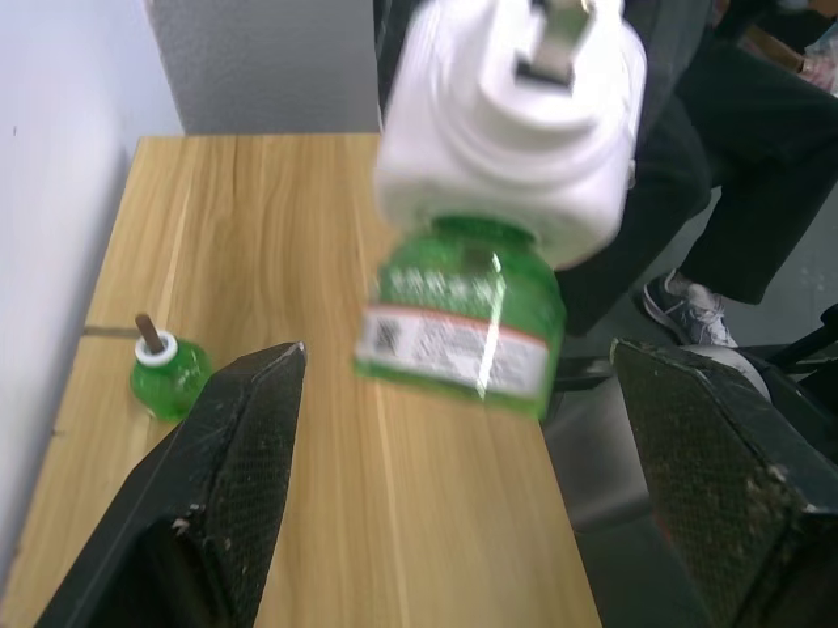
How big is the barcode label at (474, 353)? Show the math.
Real size ~ 3.4 cm
Edge pixels: (366, 328), (543, 369)
Size in the image = sqrt((543 - 366)**2 + (369 - 328)**2) = 182 px
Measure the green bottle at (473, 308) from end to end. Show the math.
Real size ~ 3.6 cm
Edge pixels: (378, 284), (562, 331)
Size in the image = sqrt((562 - 378)**2 + (331 - 284)**2) = 190 px
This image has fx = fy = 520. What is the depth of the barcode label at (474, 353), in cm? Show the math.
Depth = focal length * real size / size in the image = 520 * 3.4 / 182 = 9.7 cm
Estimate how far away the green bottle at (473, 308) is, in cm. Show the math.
Depth = focal length * real size / size in the image = 520 * 3.6 / 190 = 9.9 cm
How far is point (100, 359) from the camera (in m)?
0.34
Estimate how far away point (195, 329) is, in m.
0.36
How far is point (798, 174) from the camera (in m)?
0.86
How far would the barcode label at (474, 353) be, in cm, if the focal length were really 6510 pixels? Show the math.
Depth = focal length * real size / size in the image = 6510 * 3.4 / 182 = 121.6 cm
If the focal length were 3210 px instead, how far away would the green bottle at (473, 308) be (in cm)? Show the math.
Depth = focal length * real size / size in the image = 3210 * 3.6 / 190 = 60.8 cm
